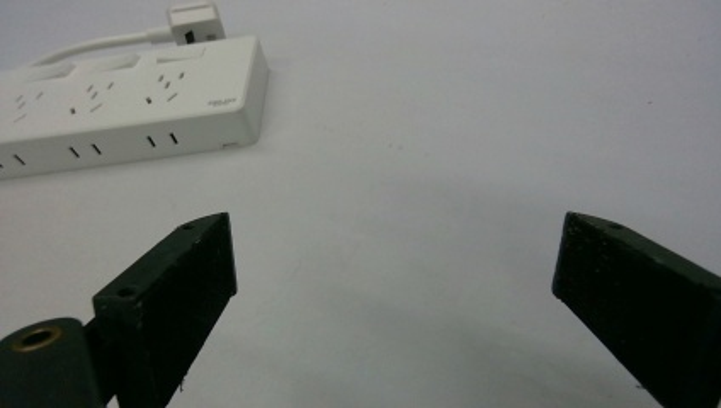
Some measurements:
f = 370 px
Question: Estimate the true distance between the surface at (442, 294) and the surface at (320, 359).
Answer: 5.0 cm

Question: Estimate the true distance between the surface at (562, 79) and the surface at (167, 322).
Answer: 23.7 cm

Question: Estimate the true distance between the surface at (441, 259) and the surface at (429, 136).
Answer: 7.5 cm

Question: hey which is further back, the surface at (562, 79) or the surface at (320, 359)
Answer: The surface at (562, 79)

Question: Who is nearer to the camera, the surface at (442, 294) or the surface at (167, 322)?
Answer: The surface at (167, 322)

Question: How far into the scene is the surface at (429, 136), counting from the camera?
Answer: 19.6 cm

Question: What distance is the surface at (696, 357) from the camera at?
Answer: 6.2 cm

